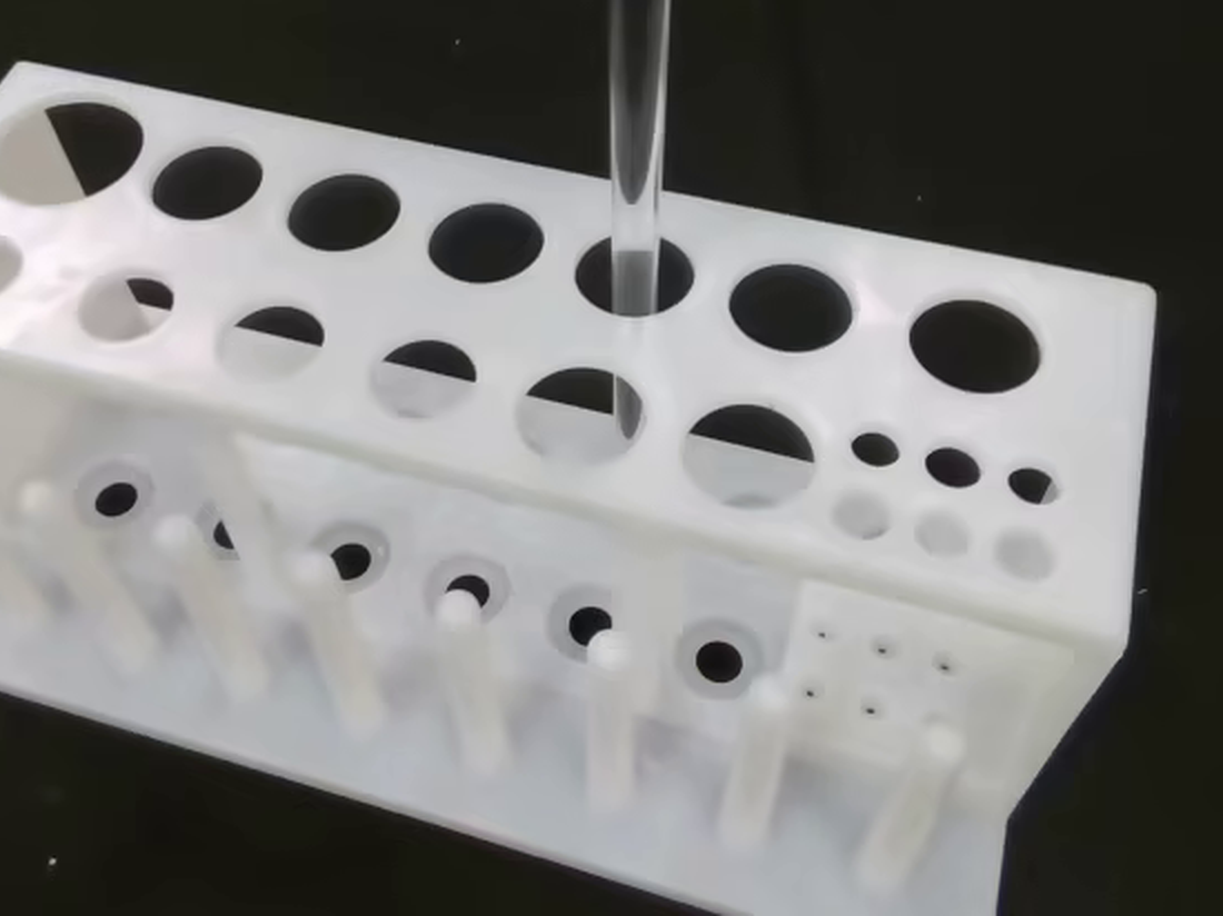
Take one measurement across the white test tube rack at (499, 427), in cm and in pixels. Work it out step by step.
True size ~ 13.1 cm
Edges: (411, 811), (539, 170)
Apparent size = sqrt((539 - 411)**2 + (811 - 170)**2) = 654 px
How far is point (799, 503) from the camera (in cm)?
21.3
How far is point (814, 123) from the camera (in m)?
0.388
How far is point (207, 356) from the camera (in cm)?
23.6
